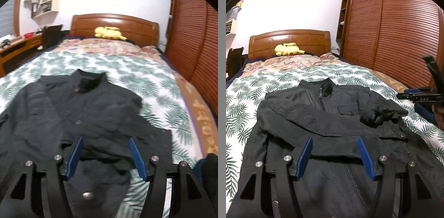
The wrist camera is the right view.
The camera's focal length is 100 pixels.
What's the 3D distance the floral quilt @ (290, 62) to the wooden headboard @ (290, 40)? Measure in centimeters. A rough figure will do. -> 58 centimeters.
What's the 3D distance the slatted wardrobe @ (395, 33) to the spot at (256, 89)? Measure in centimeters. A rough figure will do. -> 116 centimeters.
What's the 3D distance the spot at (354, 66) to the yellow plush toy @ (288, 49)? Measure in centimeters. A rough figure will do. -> 106 centimeters.
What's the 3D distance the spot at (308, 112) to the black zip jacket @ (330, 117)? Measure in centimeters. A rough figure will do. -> 7 centimeters.
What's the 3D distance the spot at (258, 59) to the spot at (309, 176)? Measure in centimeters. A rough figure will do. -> 163 centimeters.
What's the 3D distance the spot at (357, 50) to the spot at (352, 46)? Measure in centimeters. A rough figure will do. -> 13 centimeters.
